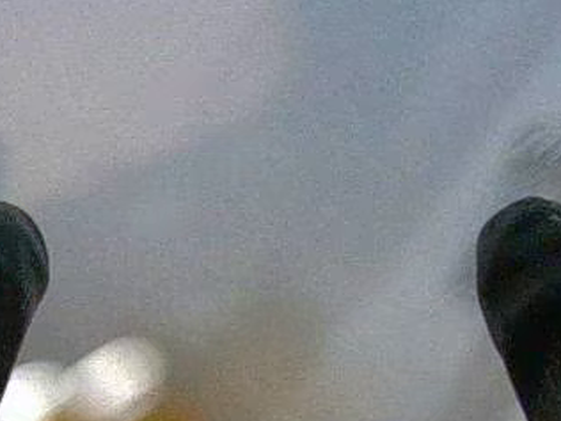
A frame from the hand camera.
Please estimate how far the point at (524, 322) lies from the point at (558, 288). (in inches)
0.3 in.
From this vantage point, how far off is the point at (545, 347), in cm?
8.7 cm.
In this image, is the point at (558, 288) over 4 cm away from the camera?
Yes.
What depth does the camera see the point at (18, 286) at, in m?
0.090 m.
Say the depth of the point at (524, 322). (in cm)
9.1 cm.
